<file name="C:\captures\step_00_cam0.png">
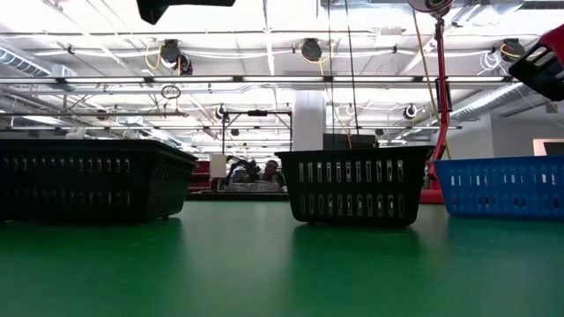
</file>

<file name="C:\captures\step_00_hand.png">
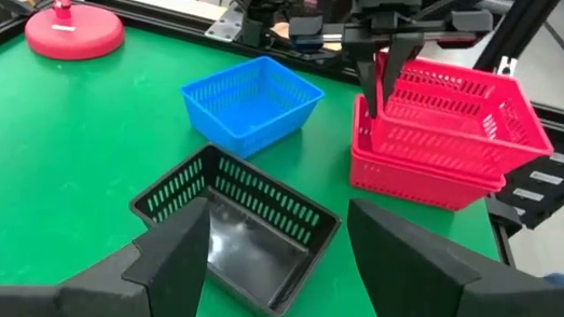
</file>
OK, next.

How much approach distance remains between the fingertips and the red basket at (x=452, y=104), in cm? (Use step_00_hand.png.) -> 32.5
